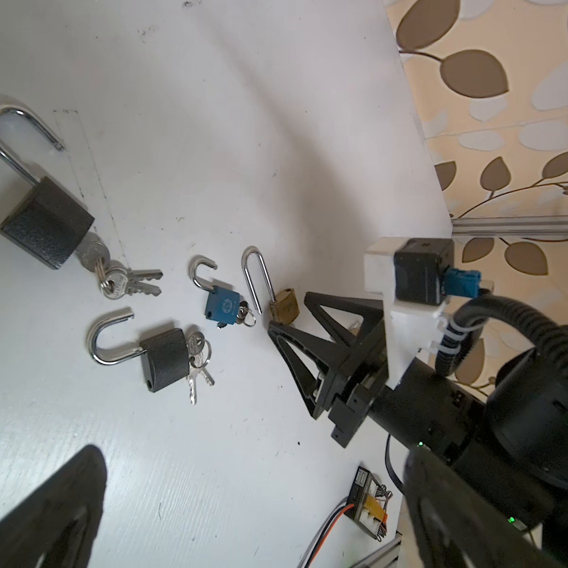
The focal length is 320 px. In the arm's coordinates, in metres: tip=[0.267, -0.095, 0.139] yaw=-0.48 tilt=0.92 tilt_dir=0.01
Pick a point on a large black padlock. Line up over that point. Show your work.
Large black padlock: pixel (47, 223)
Spot straight below the gripper: (78, 367)
Error right in the image ≈ -0.016 m
Error up in the image ≈ 0.073 m
Image right, in the arm's axes = (cos(yaw), sin(yaw)) = (cos(-0.48), sin(-0.48)) = (0.887, -0.462)
Image up, in the arm's axes = (-sin(yaw), cos(yaw)) = (0.462, 0.887)
Move = error right × image right + error up × image up = -0.016 × (0.887, -0.462) + 0.073 × (0.462, 0.887) = (0.020, 0.072) m
New position = tip + move = (0.267, -0.095) + (0.020, 0.072) = (0.287, -0.023) m
Distance to move = √(0.020² + 0.072²) = 0.075 m
Lined up before the move (within 0.02 m)? 0.075 ≥ 0.02, so no
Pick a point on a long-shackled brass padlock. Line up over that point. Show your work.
Long-shackled brass padlock: pixel (284, 304)
Spot straight below the gripper: (78, 367)
Error right in the image ≈ 0.175 m
Error up in the image ≈ 0.014 m
Image right, in the arm's axes = (cos(yaw), sin(yaw)) = (cos(-0.48), sin(-0.48)) = (0.887, -0.462)
Image up, in the arm's axes = (-sin(yaw), cos(yaw)) = (0.462, 0.887)
Move = error right × image right + error up × image up = 0.175 × (0.887, -0.462) + 0.014 × (0.462, 0.887) = (0.162, -0.068) m
New position = tip + move = (0.267, -0.095) + (0.162, -0.068) = (0.429, -0.163) m
Distance to move = √(0.162² + (-0.068)²) = 0.176 m
Lined up before the move (within 0.02 m)? 0.176 ≥ 0.02, so no
